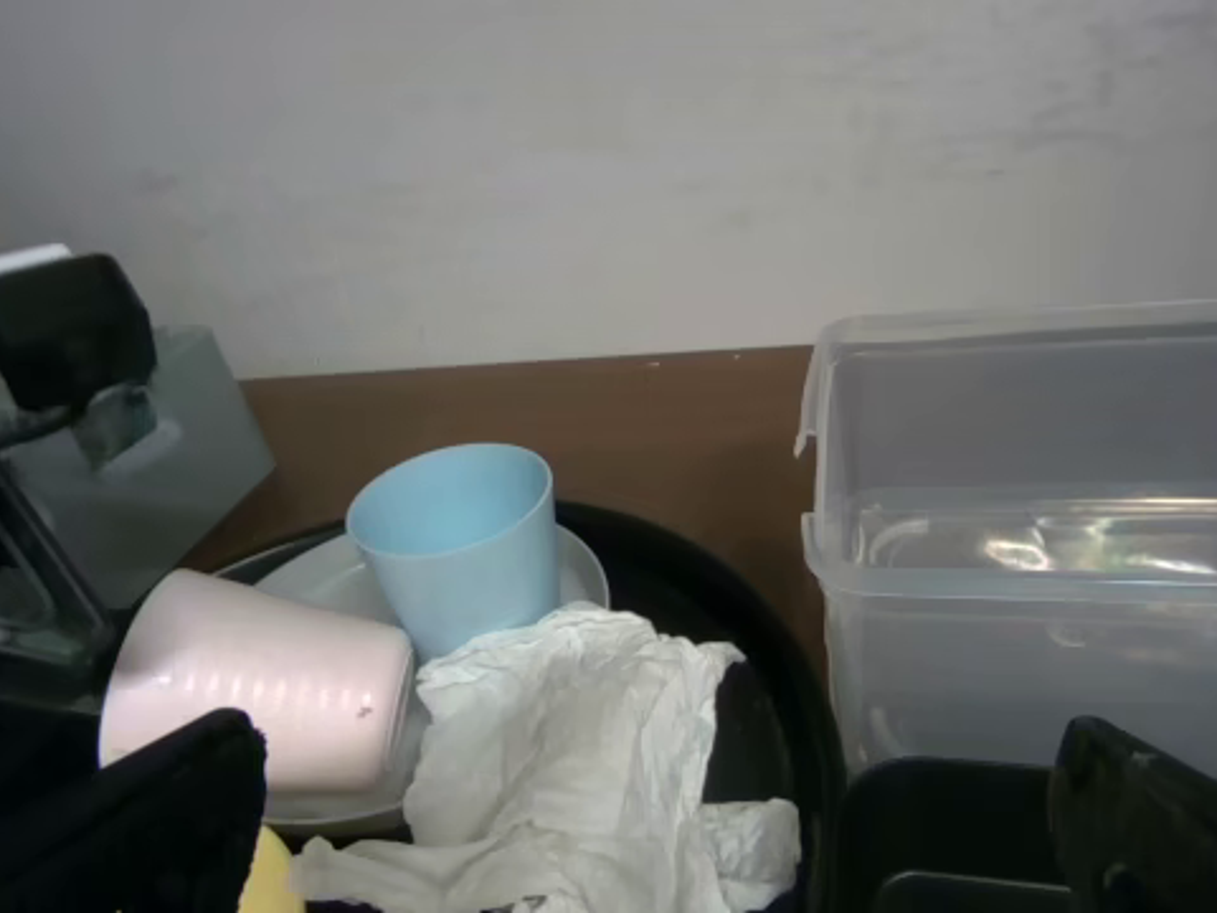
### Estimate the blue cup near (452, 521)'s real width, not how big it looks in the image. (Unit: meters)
~0.069 meters

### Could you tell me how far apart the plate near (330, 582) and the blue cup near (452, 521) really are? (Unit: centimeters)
~10.5 centimeters

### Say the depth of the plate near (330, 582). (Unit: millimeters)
~409 millimeters

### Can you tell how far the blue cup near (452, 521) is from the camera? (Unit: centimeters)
~34.7 centimeters

